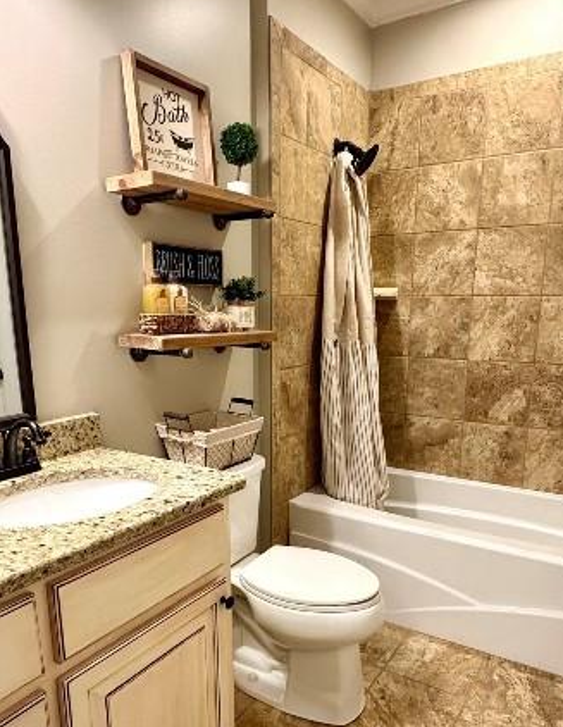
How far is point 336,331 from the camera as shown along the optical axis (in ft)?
8.60

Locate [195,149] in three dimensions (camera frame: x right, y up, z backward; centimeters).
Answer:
(-28, 64, -201)

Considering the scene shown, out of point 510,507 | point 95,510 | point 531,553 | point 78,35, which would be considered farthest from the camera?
point 510,507

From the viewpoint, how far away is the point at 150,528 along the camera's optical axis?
3.56 ft

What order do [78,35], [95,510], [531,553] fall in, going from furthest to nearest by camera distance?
[531,553], [78,35], [95,510]

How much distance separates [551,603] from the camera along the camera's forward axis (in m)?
2.01

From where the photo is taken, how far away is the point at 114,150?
175cm

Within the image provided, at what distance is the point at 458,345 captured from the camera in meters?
2.90

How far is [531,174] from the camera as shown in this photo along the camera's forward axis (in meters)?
2.74

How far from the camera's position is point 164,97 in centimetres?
190

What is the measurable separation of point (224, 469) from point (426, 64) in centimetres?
214

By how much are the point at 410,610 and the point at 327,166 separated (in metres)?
1.90

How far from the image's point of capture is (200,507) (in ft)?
4.09

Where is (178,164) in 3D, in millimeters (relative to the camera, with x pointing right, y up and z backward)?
(-319, 577, -1934)

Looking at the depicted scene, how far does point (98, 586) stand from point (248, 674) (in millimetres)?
1145

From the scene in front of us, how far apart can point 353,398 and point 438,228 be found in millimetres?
923

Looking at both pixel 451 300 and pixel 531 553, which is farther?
pixel 451 300

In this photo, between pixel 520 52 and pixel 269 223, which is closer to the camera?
pixel 269 223

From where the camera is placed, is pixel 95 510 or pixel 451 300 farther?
pixel 451 300

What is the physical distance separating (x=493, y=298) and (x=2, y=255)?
212cm

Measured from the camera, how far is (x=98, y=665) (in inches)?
39.1

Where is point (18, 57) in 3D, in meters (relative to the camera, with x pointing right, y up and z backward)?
(-0.62, 0.68, -1.51)

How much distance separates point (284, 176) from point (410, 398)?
1255 mm
